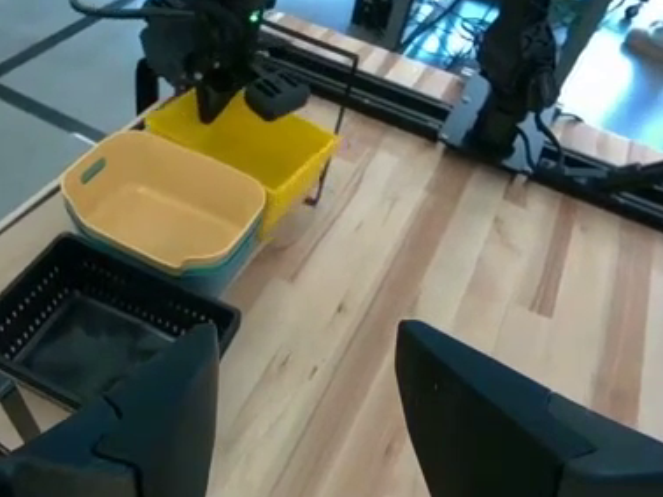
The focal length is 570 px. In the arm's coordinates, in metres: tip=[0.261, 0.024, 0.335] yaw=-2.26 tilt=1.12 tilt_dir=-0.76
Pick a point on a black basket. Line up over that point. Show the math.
Black basket: pixel (86, 313)
Spot straight below the gripper: below the image
Error right in the image ~ -0.109 m
Error up in the image ~ 0.227 m
Image right, in the arm's axes = (cos(yaw), sin(yaw)) = (cos(-2.26), sin(-2.26)) = (-0.636, -0.772)
Image up, in the arm's axes = (-sin(yaw), cos(yaw)) = (0.772, -0.636)
Move = error right * image right + error up * image up = -0.109 * (-0.636, -0.772) + 0.227 * (0.772, -0.636) = (0.245, -0.060) m
Target = tip + move = (0.261, 0.024) + (0.245, -0.060) = (0.506, -0.036) m
Length of the move = sqrt(0.245**2 + (-0.060)**2) = 0.252 m
Lined up to begin with (within 0.02 m)? 0.252 >= 0.02, so no
